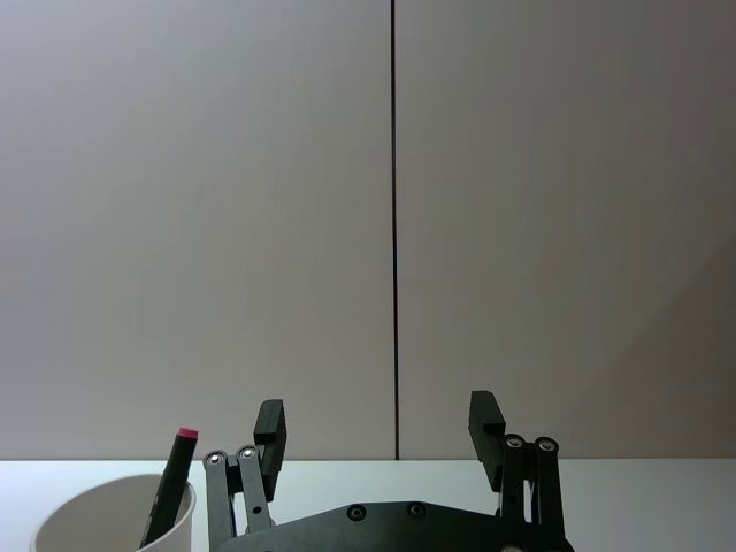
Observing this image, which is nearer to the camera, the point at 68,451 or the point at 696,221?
the point at 696,221

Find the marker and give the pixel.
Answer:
[170, 483]

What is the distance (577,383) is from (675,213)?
21.0 cm

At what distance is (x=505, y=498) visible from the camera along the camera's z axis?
0.14m

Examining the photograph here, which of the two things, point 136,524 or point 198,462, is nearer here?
point 136,524

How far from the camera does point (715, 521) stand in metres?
0.43

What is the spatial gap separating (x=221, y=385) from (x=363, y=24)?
42.7 centimetres

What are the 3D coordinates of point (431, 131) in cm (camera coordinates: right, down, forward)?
(7.0, -15.2, 47.4)

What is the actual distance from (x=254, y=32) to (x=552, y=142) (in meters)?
0.33

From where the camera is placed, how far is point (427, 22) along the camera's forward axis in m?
0.46

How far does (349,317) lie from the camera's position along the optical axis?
51.1 centimetres

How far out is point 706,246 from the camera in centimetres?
47.6

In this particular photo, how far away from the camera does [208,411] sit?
1.754ft

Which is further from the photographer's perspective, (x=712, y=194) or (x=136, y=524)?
(x=712, y=194)

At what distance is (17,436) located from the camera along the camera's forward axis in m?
0.54

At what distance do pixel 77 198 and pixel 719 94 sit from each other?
684mm

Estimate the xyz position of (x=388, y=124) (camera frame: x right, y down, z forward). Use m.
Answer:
(0.024, -0.160, 0.477)

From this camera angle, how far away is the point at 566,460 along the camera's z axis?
1.713 feet
